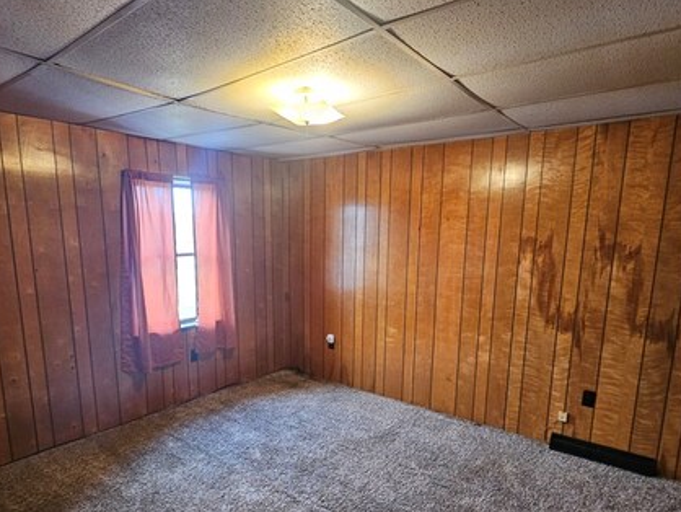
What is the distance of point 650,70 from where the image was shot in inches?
78.7

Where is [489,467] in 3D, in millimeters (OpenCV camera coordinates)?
(972, 1392, 2699)

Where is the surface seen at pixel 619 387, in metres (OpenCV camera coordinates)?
(1.84, 0.88, 2.82)

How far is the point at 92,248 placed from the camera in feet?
9.93

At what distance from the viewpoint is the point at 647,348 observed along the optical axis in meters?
2.74

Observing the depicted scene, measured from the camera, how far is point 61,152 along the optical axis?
2871mm

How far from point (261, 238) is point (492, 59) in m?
2.83

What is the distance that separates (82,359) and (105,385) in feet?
0.90

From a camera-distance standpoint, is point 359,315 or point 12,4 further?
point 359,315

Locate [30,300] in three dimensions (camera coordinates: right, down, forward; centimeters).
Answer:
(-204, 30, 272)

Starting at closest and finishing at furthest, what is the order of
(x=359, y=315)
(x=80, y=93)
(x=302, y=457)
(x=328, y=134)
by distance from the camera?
(x=80, y=93) → (x=302, y=457) → (x=328, y=134) → (x=359, y=315)

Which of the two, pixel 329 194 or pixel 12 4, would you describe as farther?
pixel 329 194

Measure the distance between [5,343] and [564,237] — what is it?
375cm

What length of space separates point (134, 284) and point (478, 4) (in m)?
2.85

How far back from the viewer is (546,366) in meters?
3.09

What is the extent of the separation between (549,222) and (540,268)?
12.6 inches

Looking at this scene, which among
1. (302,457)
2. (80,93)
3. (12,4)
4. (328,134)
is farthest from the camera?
(328,134)

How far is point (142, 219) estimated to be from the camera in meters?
3.28

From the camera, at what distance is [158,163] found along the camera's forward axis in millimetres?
3433

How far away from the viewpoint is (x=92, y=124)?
294cm

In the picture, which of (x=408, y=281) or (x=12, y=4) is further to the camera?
(x=408, y=281)

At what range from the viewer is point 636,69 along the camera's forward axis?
198cm

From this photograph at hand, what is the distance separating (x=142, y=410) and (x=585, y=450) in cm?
333
